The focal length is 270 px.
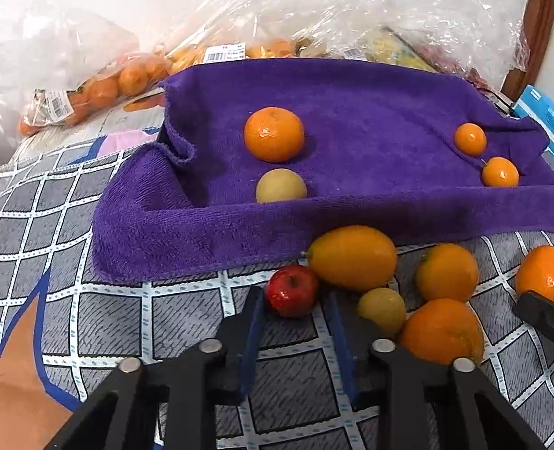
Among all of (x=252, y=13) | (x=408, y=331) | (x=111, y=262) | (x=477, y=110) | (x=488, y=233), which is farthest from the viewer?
(x=252, y=13)

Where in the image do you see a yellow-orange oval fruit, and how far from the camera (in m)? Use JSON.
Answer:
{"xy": [353, 257], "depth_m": 0.111}

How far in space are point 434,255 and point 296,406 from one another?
0.310 feet

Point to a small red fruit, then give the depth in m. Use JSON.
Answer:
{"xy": [293, 290], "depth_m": 0.111}

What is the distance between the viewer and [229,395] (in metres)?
0.064

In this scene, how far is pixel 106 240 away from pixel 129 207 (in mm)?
23

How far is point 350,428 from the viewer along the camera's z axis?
8.7cm

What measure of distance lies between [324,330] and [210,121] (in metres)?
0.185

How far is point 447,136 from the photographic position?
21.3cm

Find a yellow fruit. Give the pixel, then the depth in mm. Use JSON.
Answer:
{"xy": [281, 185], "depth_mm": 137}

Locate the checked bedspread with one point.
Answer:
(58, 237)

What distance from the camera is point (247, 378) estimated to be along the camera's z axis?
0.072 metres

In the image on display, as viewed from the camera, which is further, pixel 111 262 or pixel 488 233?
pixel 488 233

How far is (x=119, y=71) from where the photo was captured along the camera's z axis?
262 mm

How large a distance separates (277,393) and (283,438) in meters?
0.021

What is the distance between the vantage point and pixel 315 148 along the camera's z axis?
19.2cm

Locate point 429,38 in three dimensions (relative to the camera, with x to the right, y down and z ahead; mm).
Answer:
(196, -249, 253)

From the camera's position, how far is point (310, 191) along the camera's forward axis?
0.165 m

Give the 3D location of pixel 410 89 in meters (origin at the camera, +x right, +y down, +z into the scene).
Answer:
(0.152, -0.159, 0.258)

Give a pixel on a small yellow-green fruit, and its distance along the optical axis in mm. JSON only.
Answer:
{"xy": [382, 309], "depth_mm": 102}

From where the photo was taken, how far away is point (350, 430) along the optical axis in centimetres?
8.6

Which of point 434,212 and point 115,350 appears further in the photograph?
point 434,212
